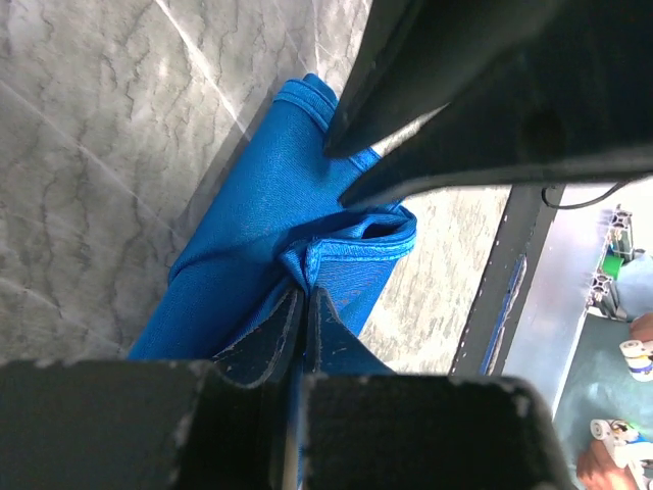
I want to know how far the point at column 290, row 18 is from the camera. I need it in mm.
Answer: 131
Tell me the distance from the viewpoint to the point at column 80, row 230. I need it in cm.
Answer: 10.0
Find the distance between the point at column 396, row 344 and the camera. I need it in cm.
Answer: 23.2
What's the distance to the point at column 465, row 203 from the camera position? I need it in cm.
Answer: 25.6
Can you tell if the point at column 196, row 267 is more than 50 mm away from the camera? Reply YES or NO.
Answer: YES
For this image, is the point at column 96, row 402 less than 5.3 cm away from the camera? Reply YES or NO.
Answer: YES
